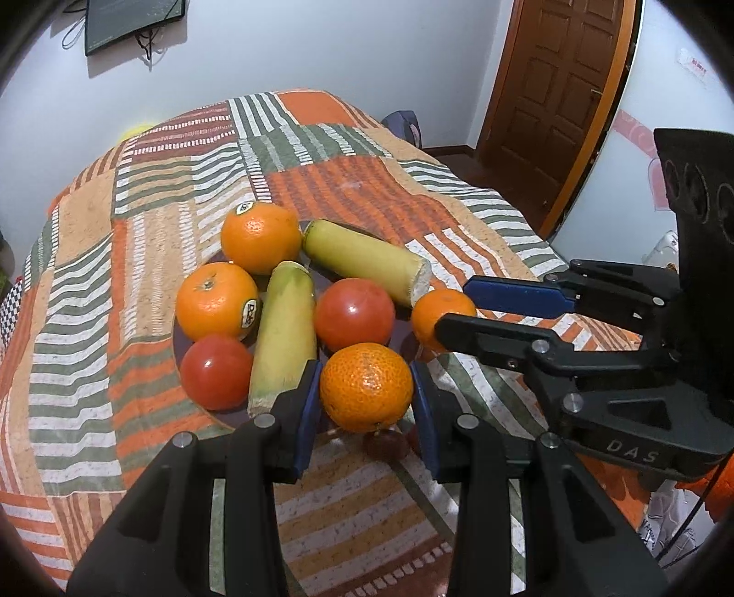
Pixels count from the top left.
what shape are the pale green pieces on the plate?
They're long and roughly cylindrical, with the front one tapering at its far end.
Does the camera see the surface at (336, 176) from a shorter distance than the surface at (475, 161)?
Yes.
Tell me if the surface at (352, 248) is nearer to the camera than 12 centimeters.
No.
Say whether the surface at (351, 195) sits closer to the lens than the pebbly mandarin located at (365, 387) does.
No.
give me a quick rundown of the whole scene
A black gripper holds an orange over a dark plate of produce on a striped patchwork cloth, with a second gripper reaching in from the right next to another orange fruit. The plate has oranges, round red items that look like tomatoes, and two pale green cut pieces that look like corn in the husk. Behind the table there's a pale wall, a brown door and part of a wall-mounted screen.
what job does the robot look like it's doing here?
picking or placing an orange
